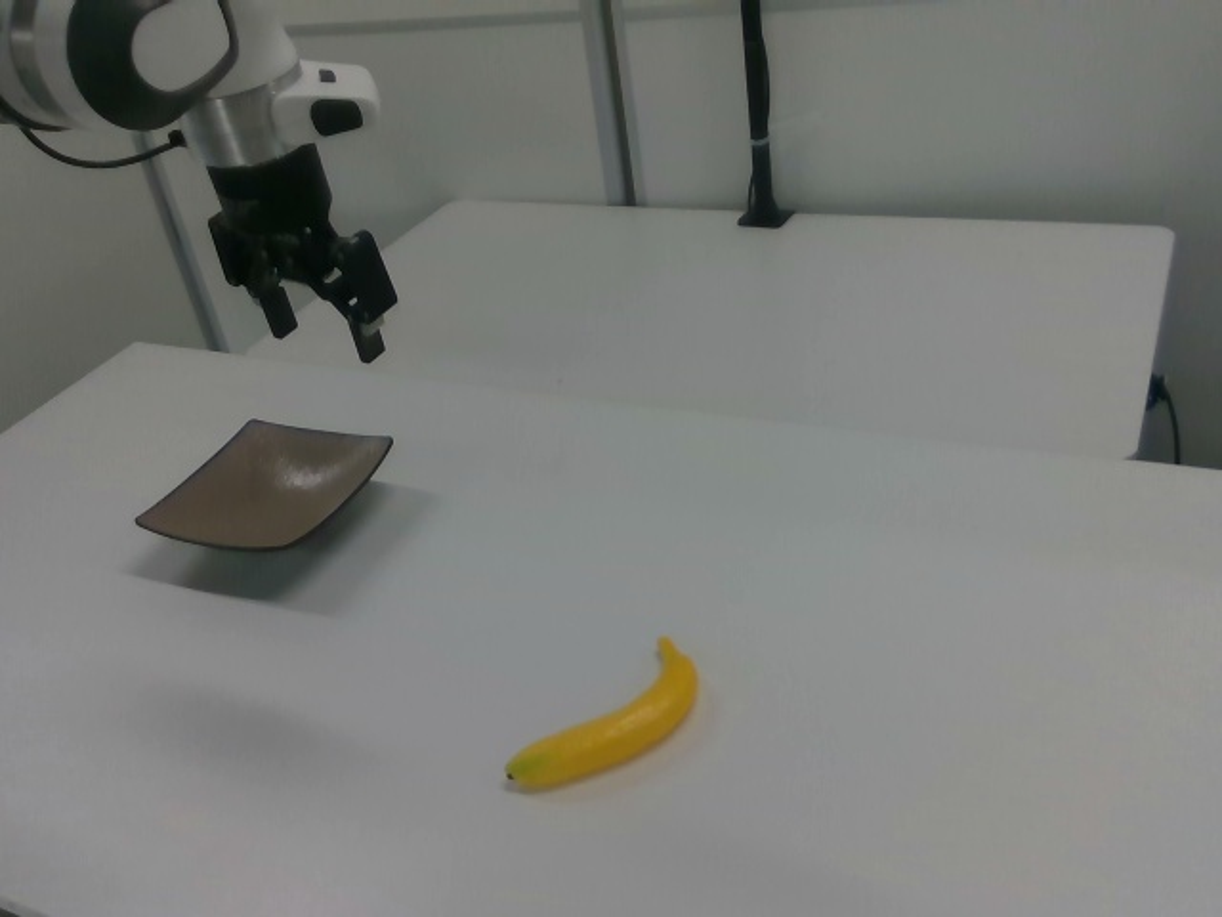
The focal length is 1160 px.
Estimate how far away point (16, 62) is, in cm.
64.3
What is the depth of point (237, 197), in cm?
78.6
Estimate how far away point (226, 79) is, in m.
0.724
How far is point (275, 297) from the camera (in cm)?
90.3
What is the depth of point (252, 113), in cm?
74.3
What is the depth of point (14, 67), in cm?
64.6
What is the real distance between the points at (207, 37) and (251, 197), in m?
0.131
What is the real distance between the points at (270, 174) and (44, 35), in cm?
17.2
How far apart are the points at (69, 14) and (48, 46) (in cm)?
2.2
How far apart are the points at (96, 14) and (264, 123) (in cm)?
13.8
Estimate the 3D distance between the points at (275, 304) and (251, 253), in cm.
4.3
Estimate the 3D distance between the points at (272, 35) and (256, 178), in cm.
9.2
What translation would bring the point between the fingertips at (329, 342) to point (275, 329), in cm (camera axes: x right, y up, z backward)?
-4.4, 1.1, -0.8
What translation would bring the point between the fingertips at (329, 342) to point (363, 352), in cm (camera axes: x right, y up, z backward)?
3.5, -1.1, 3.6
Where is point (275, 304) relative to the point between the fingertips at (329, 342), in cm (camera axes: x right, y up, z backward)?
-4.2, 3.0, -0.2
